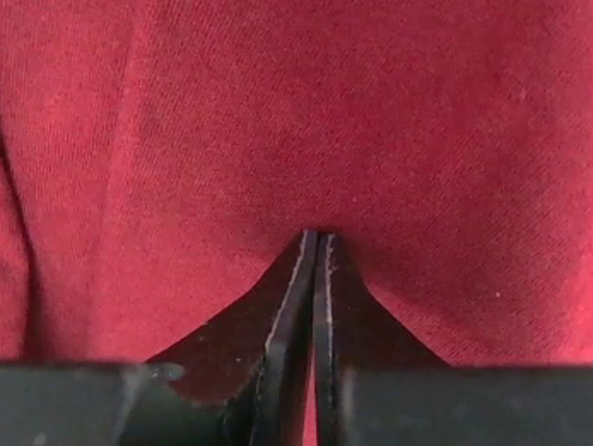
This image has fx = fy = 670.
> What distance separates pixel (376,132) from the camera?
12.7 centimeters
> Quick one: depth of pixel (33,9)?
13.0 centimeters
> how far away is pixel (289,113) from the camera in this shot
12.8 centimeters
